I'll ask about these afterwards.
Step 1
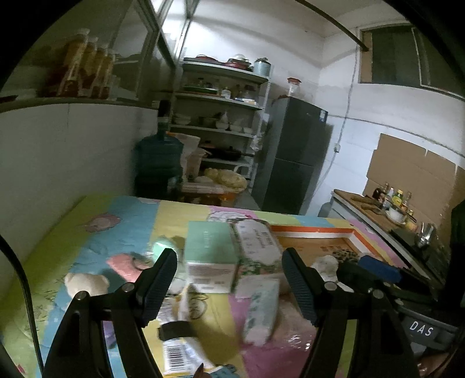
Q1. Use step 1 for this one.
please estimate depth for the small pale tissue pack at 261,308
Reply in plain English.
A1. Around 17 centimetres.

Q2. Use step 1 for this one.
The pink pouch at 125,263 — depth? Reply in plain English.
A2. It's 22 centimetres away.

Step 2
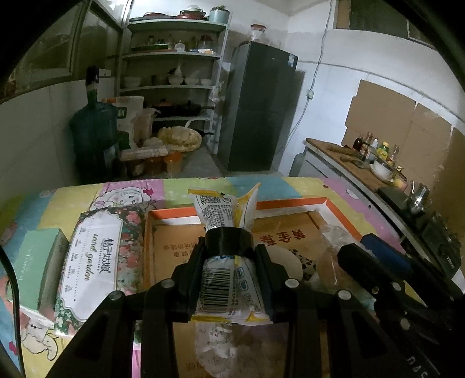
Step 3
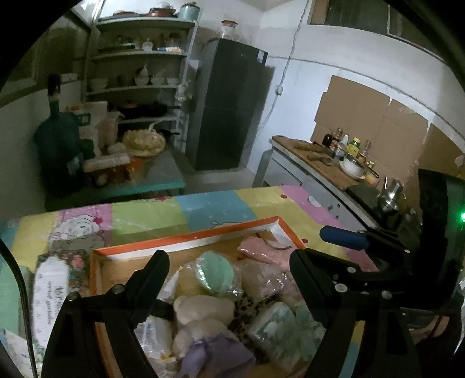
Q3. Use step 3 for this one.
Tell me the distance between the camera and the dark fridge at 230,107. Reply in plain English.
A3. Somewhere near 166 centimetres.

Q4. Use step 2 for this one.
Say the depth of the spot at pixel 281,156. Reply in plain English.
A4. Around 221 centimetres.

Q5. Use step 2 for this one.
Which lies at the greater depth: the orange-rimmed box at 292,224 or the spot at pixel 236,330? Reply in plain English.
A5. The more distant is the orange-rimmed box at 292,224.

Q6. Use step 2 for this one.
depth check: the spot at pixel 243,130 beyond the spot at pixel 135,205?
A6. yes

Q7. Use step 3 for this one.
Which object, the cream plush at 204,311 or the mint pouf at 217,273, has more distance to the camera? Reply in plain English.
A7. The mint pouf, by depth.

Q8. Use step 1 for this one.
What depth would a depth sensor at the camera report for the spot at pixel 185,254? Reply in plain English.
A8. Close to 21 centimetres.

